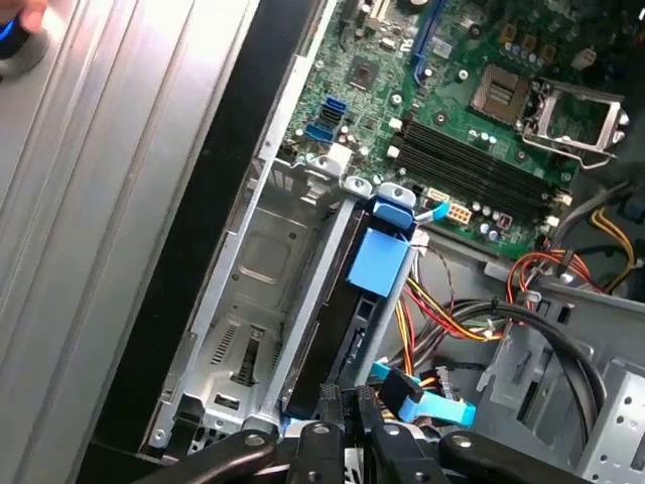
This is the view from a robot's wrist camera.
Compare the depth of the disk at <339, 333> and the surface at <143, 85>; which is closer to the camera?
The disk at <339, 333>.

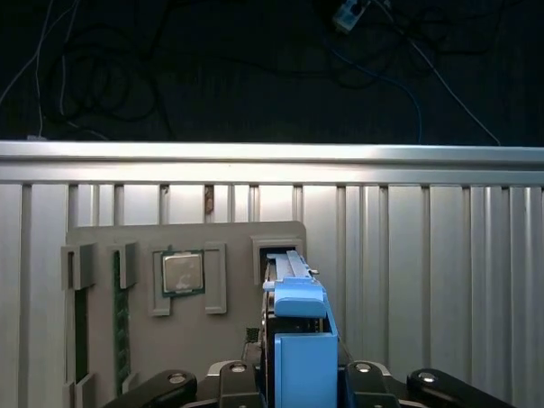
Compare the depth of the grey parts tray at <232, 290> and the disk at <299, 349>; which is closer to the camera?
The disk.

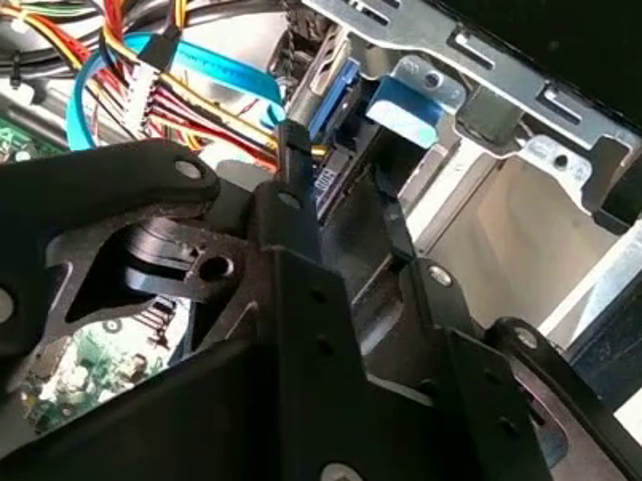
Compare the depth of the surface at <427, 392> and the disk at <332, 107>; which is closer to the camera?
The surface at <427, 392>.

